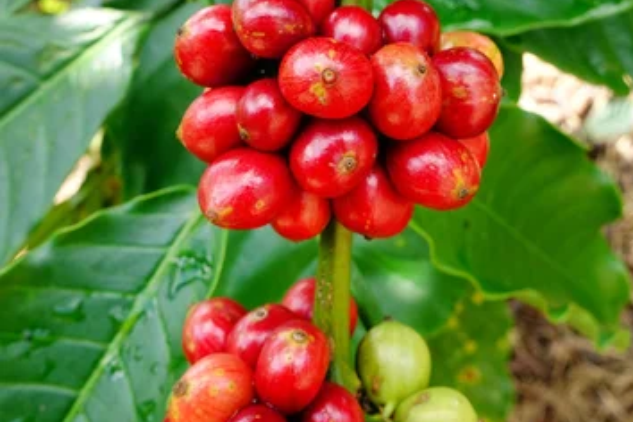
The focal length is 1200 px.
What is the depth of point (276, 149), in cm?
16.1
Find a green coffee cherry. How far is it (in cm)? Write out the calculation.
Position in the image: (392, 363)
Edge pixels: (388, 415), (396, 320)
Apparent size = √((396 − 388)² + (415 − 320)²) = 95 px
Actual size ≈ 1.4 cm
Depth = focal length × actual size ÷ apparent size = 1200 × 1.4 ÷ 95 = 17.7 cm
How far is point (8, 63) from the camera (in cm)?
23.0
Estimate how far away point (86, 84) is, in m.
0.231
